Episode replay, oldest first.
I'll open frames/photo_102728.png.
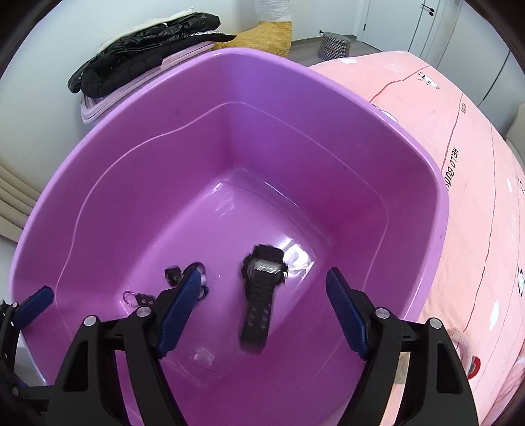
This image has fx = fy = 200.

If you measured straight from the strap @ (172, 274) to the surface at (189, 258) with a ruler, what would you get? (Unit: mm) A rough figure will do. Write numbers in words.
thirty-three millimetres
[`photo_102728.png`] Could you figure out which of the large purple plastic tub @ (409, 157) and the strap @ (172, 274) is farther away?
the strap
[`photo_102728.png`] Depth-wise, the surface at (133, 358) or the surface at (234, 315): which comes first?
the surface at (133, 358)
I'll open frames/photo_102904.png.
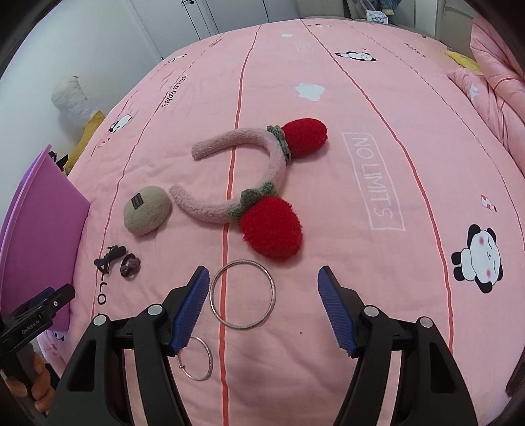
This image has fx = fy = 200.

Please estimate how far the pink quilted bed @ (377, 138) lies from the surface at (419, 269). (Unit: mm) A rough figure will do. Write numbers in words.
one hundred ninety-two millimetres
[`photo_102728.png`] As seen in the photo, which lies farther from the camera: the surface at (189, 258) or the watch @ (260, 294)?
the surface at (189, 258)
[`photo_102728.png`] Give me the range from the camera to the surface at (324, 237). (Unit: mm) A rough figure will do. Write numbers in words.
two hundred seventy-four millimetres
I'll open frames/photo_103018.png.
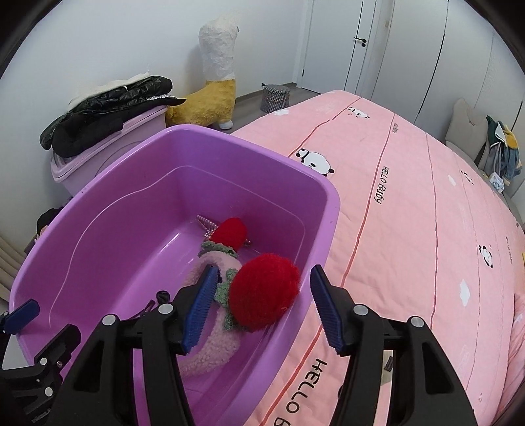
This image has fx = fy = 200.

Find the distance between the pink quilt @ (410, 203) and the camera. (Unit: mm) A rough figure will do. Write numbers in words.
four hundred seventy-four millimetres
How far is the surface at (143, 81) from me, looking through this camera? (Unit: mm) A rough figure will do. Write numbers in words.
seven hundred five millimetres
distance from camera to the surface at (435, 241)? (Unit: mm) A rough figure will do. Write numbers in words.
four hundred six millimetres
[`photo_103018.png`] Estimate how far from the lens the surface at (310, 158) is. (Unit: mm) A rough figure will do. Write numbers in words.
five hundred twenty-four millimetres
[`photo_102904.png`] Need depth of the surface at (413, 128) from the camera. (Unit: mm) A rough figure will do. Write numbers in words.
two hundred thirty-nine millimetres
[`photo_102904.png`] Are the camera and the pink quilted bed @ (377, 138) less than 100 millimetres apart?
no
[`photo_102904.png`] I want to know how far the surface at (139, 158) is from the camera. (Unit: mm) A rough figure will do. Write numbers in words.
three hundred forty-one millimetres
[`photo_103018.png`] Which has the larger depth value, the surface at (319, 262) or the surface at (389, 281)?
the surface at (389, 281)
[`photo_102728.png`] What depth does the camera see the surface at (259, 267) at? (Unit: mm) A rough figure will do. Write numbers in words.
two hundred twenty-nine millimetres
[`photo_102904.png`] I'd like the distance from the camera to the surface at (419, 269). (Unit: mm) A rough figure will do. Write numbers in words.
one hundred sixty-one millimetres
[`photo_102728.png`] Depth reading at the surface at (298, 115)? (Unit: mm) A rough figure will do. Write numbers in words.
one hundred seventy-one millimetres
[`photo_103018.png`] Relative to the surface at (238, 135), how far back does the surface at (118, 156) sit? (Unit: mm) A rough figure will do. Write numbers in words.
one hundred sixty-three millimetres
